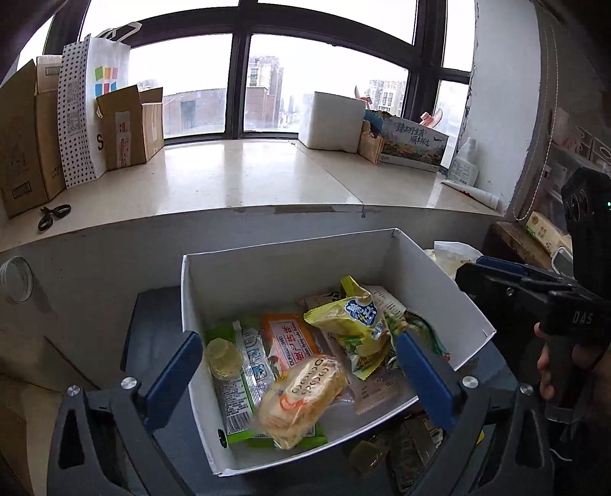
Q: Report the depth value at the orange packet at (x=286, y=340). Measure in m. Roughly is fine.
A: 0.26 metres
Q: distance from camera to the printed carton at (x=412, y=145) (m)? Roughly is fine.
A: 0.62 metres
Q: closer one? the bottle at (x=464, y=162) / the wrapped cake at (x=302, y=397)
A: The wrapped cake
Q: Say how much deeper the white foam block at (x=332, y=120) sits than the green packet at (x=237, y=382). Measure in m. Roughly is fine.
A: 0.36 metres
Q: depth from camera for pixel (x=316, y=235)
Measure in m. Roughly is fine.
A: 0.36 metres
